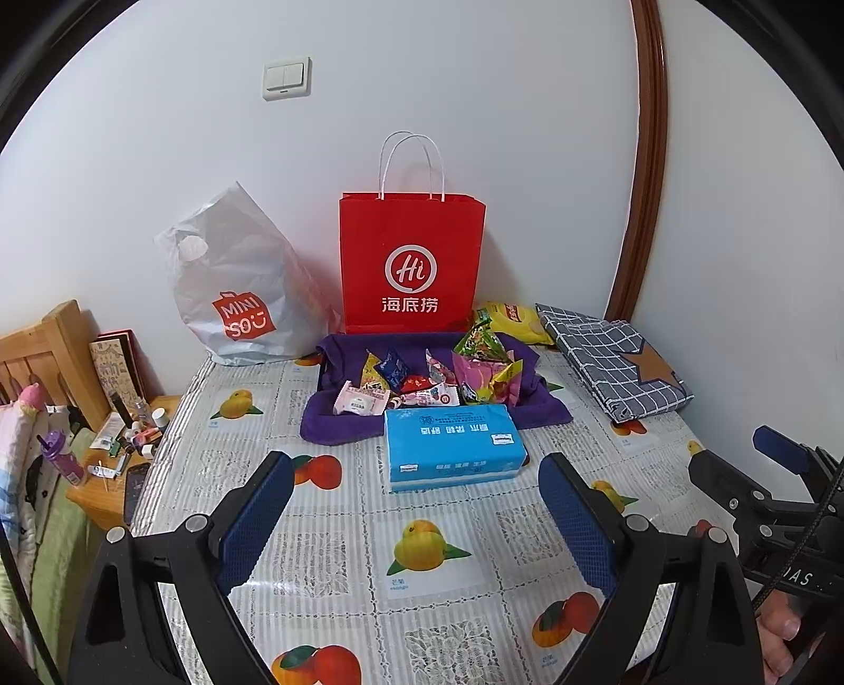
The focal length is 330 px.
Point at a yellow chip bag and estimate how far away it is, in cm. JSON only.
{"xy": [520, 322], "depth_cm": 63.9}
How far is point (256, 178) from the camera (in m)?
0.480
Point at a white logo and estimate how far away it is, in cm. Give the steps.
Position in the image: (417, 270)
Endpoints: (384, 268), (436, 268)
Span in the image = 436 − 384 = 52 px
Real span ≈ 8.5 cm
Depth = focal length × real span / span in the image = 330 × 8.5 / 52 = 53.9 cm
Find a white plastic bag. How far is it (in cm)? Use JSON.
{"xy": [244, 293], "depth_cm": 43.7}
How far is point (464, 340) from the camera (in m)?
0.508
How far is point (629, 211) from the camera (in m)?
0.616
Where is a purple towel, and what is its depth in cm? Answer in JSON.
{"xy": [537, 410], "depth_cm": 43.6}
